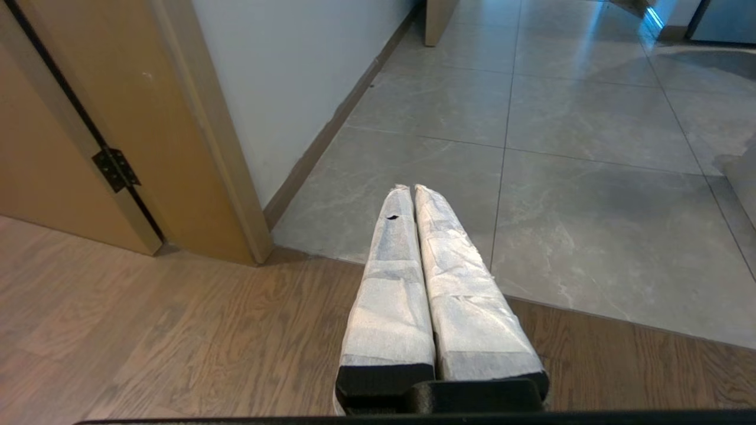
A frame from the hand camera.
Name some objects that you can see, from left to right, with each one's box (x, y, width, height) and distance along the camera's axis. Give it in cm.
- wooden door: [0, 2, 161, 252]; 86.2 cm
- wooden door frame: [17, 0, 255, 265]; 63.2 cm
- black door hinge: [92, 147, 49, 46]; 81.9 cm

